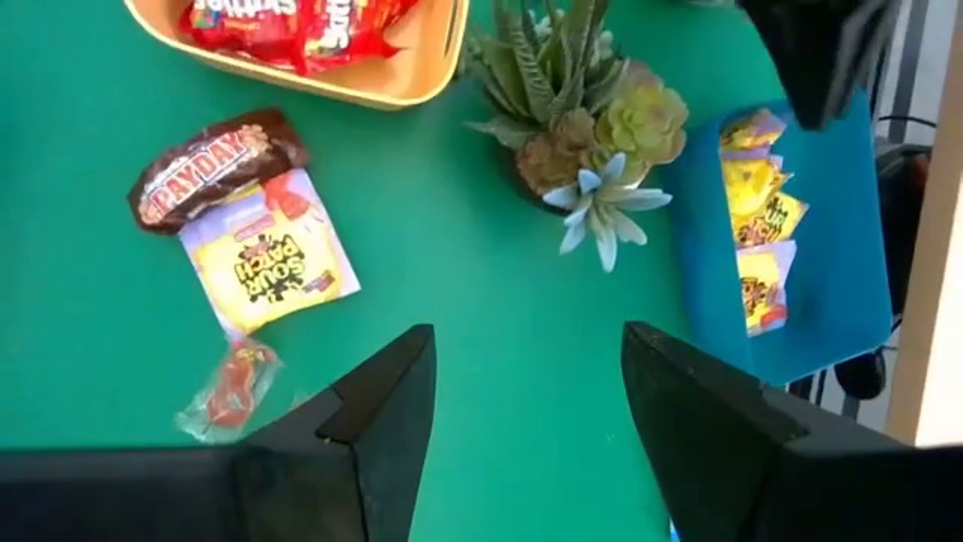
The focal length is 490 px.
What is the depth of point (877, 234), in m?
0.333
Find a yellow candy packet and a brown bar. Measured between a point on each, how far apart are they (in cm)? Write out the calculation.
Yellow candy packet: pixel (268, 256), depth ~ 28.4 cm
Brown bar: pixel (211, 163), depth ~ 25.8 cm
Gap across the image ~ 5.3 cm
Depth gap = 28.4 - 25.8 = 2.6 cm
Straight-line distance = sqrt(gap across the image**2 + depth gap**2) = sqrt(5.3**2 + 2.6**2) = 5.9 cm
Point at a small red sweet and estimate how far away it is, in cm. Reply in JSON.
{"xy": [233, 384], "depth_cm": 28.8}
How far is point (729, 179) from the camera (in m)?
0.329
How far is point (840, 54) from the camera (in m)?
0.207
